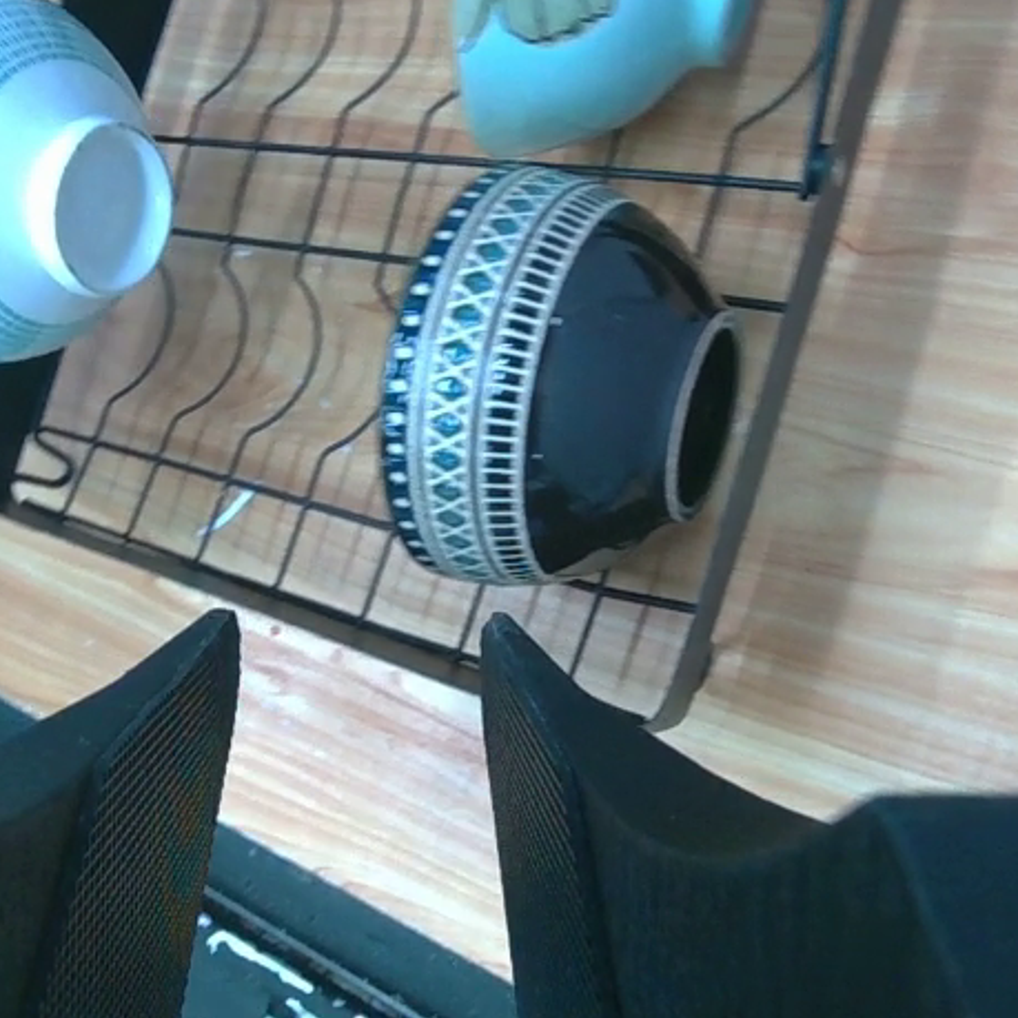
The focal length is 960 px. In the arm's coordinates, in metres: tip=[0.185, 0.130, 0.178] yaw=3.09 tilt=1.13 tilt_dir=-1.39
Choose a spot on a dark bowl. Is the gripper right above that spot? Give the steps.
Dark bowl: at (560, 380)
Spot straight below the gripper: (614, 672)
Offset right in the image ≈ 0.017 m, after correcting for the viewing angle (in raw pixels, the point is left of the landing spot)
Offset up in the image ≈ 0.058 m
Image right, in the arm's axes = (cos(yaw), sin(yaw)) = (cos(3.09), sin(3.09)) = (-0.999, 0.052)
Image up, in the arm's axes = (-sin(yaw), cos(yaw)) = (-0.052, -0.999)
Move = offset right × image right + offset up × image up = 0.017 × (-0.999, 0.052) + 0.058 × (-0.052, -0.999) = (-0.020, -0.057) m
Goal = tip + move = (0.185, 0.130) + (-0.020, -0.057) = (0.165, 0.073) m
Length of the move = √((-0.020)² + (-0.057)²) = 0.060 m
Lined up (within 0.02 m)? 0.060 ≥ 0.02, so no
